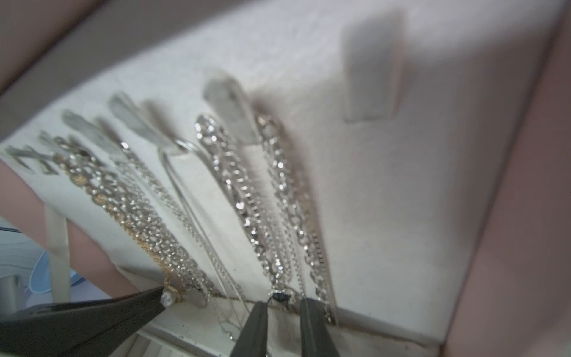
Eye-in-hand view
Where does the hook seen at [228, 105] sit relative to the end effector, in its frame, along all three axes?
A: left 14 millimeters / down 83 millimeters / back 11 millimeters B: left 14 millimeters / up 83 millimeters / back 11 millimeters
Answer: B
